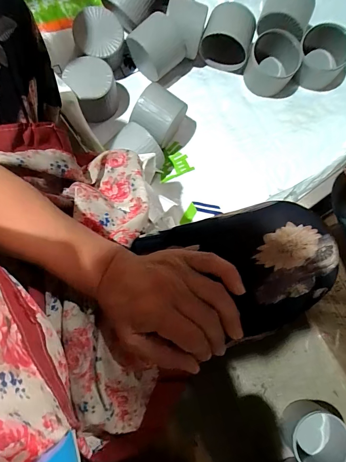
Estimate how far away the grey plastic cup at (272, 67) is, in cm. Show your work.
Opposite edges: (273, 29), (273, 97)
Actual size ≈ 15.1 cm
Size in pixels = 97 − 29 = 68 px
Focal length ≈ 320 px
Depth = focal length × actual size ÷ size in pixels = 320 × 15.1 ÷ 68 = 71.1 cm
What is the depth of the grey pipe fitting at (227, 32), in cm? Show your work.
Opposite edges: (237, 2), (217, 69)
Actual size ≈ 15.5 cm
Size in pixels = √((237 − 217)² + (69 − 2)²) = 70 px
Depth = focal length × actual size ÷ size in pixels = 320 × 15.5 ÷ 70 = 70.9 cm
